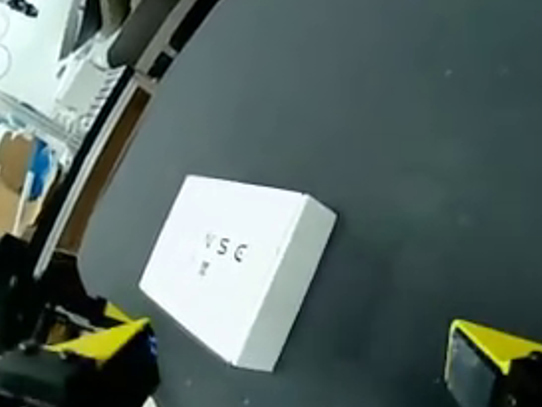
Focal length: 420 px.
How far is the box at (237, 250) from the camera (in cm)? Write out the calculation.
Physical size ≈ 14.8 cm
Edges: (199, 341), (265, 187)
Size in pixels = √((265 − 199)² + (341 − 187)²) = 168 px
Depth = focal length × physical size / size in pixels = 420 × 14.8 / 168 = 37.0 cm
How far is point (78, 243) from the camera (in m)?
1.560
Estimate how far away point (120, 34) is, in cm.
182.8
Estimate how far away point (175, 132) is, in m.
0.692
